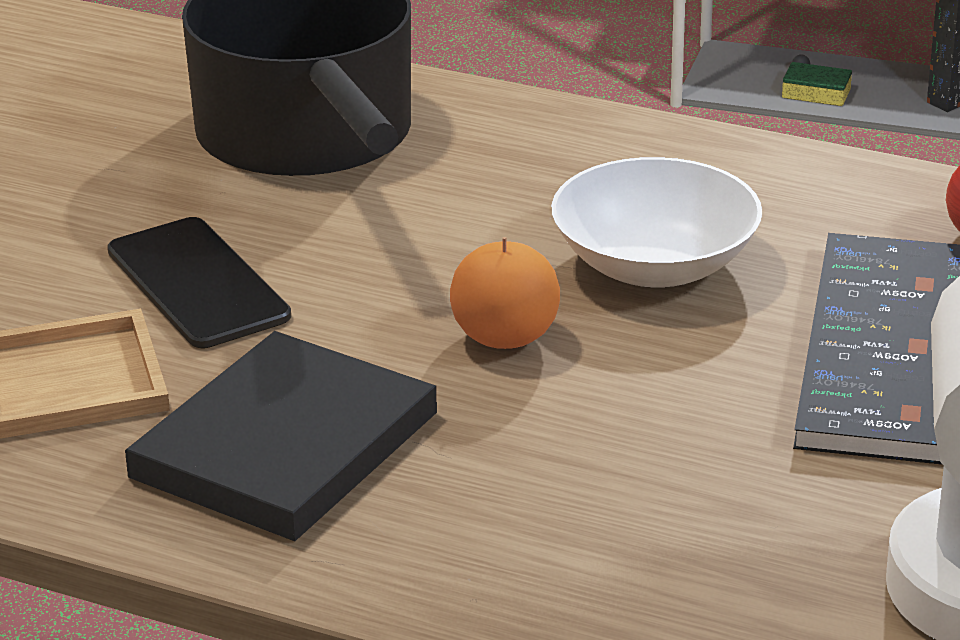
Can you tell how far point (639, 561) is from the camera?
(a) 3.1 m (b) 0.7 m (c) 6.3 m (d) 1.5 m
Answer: d
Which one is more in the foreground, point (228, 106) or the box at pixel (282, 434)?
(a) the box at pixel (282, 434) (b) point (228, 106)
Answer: a
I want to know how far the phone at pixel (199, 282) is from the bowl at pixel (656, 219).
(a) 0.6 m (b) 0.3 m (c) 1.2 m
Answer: b
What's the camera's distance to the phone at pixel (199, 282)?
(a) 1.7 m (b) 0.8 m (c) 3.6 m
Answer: a
